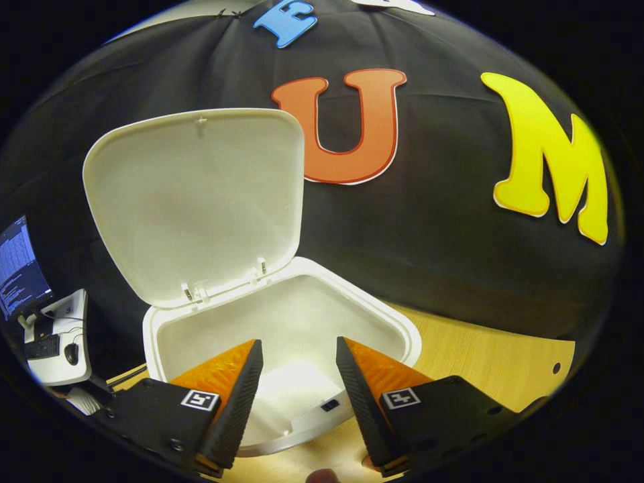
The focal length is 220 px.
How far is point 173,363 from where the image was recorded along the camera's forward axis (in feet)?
0.48

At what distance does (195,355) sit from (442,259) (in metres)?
0.46

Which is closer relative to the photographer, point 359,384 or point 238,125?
point 359,384

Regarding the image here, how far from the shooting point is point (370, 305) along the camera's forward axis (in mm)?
185

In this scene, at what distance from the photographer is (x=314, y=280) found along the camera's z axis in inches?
9.46

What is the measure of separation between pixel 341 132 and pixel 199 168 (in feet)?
0.99

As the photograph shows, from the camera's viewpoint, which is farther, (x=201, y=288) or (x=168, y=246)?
(x=201, y=288)

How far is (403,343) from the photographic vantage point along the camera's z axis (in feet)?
0.47

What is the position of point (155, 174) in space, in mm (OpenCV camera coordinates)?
(-125, -61, 120)

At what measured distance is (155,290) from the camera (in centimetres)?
15.6

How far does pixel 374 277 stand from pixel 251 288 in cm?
32.0

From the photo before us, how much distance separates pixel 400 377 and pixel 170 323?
0.683 feet

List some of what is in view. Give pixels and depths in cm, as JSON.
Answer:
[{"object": "lid", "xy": [192, 200], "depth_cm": 15.1}, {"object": "garbage bin", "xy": [286, 322], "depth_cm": 28.1}]

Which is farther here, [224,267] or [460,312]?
[460,312]

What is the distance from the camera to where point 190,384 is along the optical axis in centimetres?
6.7

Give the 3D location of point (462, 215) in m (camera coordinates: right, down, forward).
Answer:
(0.258, -0.056, 0.326)

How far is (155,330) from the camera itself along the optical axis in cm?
14.2

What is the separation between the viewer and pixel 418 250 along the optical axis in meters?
0.40
